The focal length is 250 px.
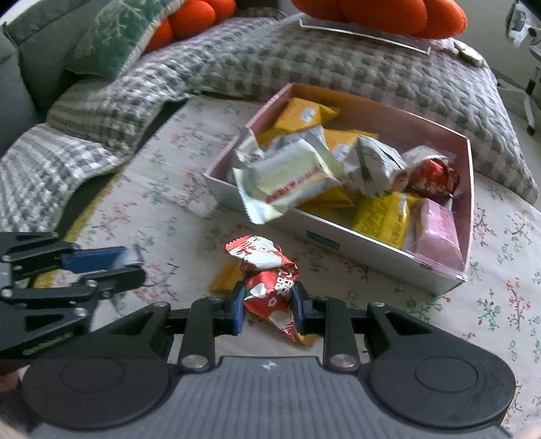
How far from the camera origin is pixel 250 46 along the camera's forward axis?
34.1cm

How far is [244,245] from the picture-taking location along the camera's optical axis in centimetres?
14.5

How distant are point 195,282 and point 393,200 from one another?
0.669ft

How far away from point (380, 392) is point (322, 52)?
1.318 feet

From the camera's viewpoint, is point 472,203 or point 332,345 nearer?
point 332,345

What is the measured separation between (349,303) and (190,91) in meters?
0.402

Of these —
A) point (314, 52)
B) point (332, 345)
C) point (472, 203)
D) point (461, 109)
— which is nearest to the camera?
point (332, 345)

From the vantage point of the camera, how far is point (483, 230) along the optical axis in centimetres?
21.3

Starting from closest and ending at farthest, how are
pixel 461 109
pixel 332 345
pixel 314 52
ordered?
pixel 332 345 < pixel 461 109 < pixel 314 52

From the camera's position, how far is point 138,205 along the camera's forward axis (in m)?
0.286

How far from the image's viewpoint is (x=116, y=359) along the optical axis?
5.0 centimetres

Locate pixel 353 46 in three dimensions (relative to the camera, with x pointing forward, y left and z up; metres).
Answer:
(0.310, -0.138, 0.297)

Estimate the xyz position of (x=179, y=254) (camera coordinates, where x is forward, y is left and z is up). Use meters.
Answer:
(0.248, 0.091, -0.026)

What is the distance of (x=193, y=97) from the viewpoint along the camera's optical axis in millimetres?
370

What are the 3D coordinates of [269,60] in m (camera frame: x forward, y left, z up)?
(0.323, -0.002, 0.260)

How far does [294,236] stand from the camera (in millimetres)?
242

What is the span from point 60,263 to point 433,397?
218 millimetres

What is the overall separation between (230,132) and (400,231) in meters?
0.254

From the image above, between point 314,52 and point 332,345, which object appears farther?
point 314,52

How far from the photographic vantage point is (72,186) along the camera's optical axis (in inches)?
10.02

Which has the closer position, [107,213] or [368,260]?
[368,260]

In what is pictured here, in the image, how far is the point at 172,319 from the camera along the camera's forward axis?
81 millimetres

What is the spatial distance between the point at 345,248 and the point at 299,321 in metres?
0.125
